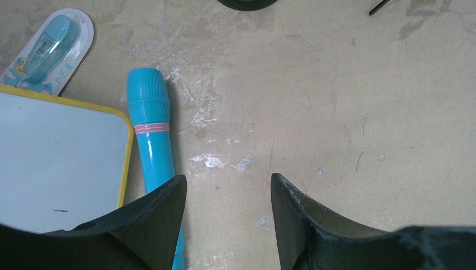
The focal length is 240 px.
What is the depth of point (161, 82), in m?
0.264
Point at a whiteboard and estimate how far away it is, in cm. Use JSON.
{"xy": [65, 142], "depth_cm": 22.0}
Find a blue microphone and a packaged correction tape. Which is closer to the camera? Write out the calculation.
Blue microphone: pixel (147, 95), depth ~ 25.1 cm
Packaged correction tape: pixel (39, 72), depth ~ 29.3 cm
Depths: 25.1 < 29.3
Closer: blue microphone
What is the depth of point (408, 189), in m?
0.265
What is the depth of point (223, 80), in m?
0.288
